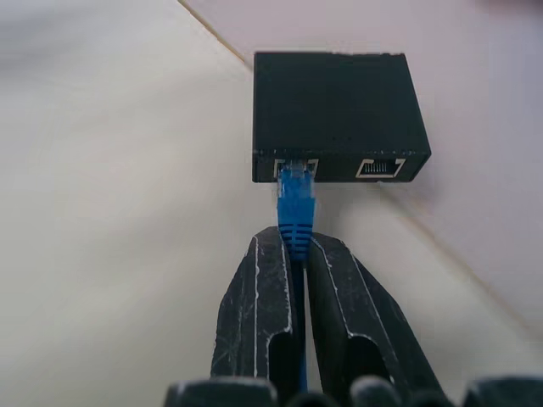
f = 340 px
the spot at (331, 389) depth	6.4 cm
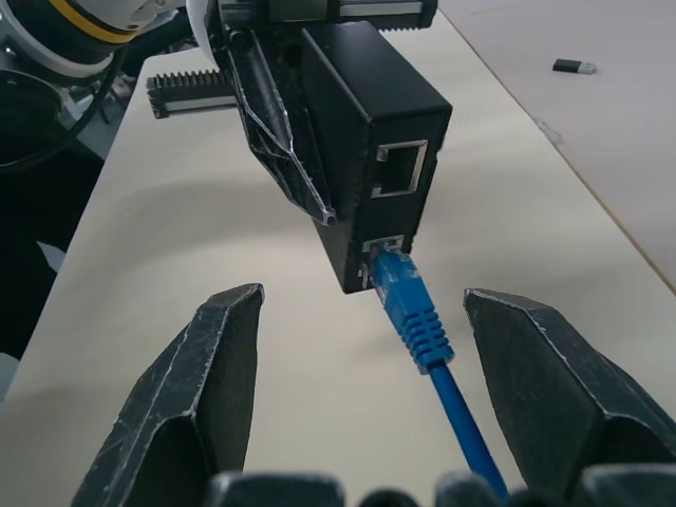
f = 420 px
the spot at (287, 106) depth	11.0 cm
